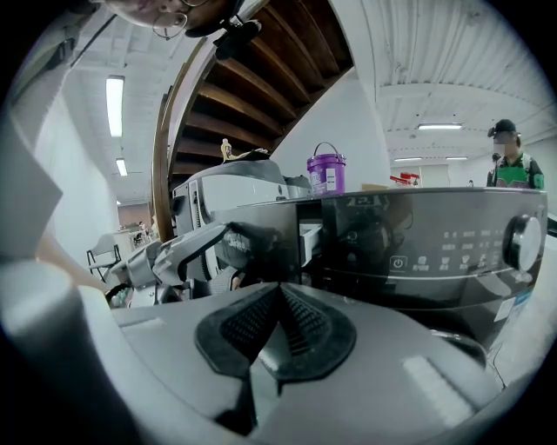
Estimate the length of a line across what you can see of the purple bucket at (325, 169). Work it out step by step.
Physical span ≈ 14.8 cm
Edges: (307, 168), (344, 168)
Apparent span = 344 - 307 = 37 px
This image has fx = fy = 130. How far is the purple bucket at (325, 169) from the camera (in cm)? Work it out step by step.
Depth = focal length * physical span / apparent span = 130 * 14.8 / 37 = 52.0 cm
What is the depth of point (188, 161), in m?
1.230
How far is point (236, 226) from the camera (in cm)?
16.9
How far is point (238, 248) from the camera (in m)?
0.176
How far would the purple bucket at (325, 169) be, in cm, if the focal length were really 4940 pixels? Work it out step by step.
Depth = focal length * physical span / apparent span = 4940 * 14.8 / 37 = 1976.0 cm
